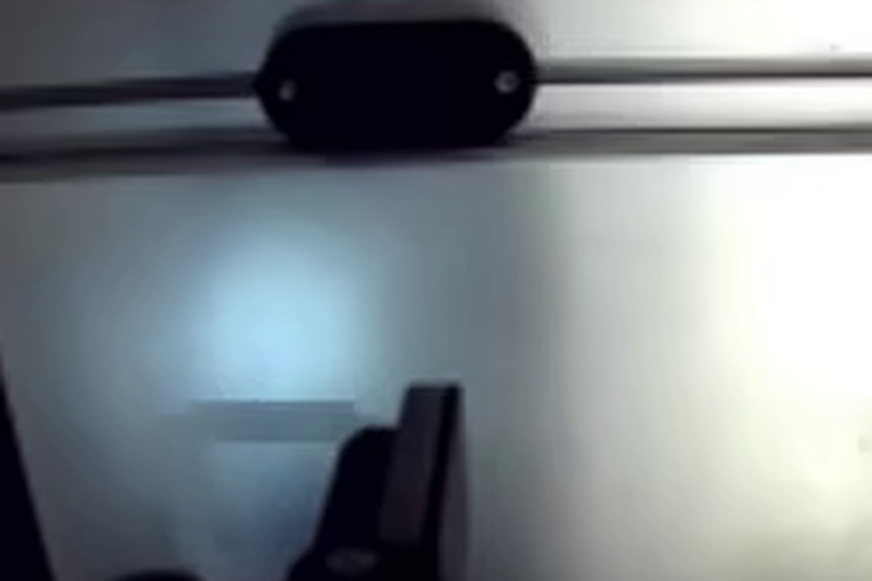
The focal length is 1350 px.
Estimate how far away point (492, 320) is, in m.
0.538
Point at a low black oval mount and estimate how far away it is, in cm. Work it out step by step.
Location: (372, 89)
Opposite edges: (257, 90), (533, 82)
Size in pixels = √((533 − 257)² + (90 − 82)²) = 276 px
True size ≈ 10.4 cm
Depth = focal length × true size / size in pixels = 1350 × 10.4 / 276 = 50.9 cm
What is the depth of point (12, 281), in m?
0.524
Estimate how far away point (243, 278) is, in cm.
52.8
